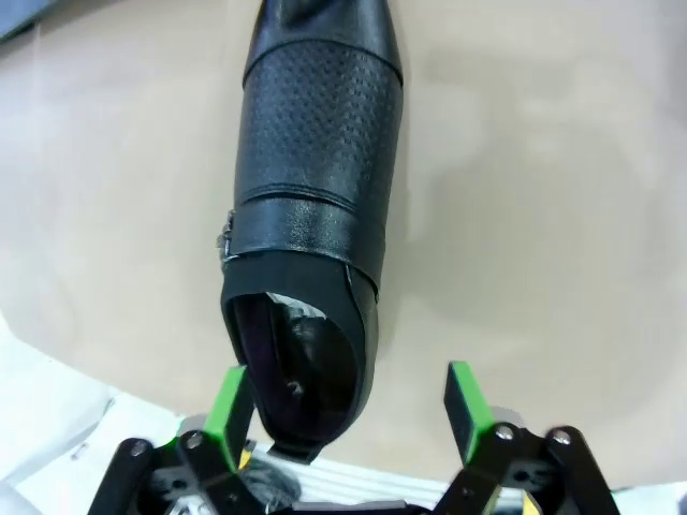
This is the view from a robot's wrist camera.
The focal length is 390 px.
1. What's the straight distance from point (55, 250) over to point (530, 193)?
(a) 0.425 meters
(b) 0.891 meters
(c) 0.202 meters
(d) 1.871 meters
a
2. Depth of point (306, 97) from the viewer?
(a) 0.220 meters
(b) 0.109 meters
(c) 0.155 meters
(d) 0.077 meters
c
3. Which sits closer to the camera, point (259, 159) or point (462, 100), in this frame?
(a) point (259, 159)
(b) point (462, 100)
a
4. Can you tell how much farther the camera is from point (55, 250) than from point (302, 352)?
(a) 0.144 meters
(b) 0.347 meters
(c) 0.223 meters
a
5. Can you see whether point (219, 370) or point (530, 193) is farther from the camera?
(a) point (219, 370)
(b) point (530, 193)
a
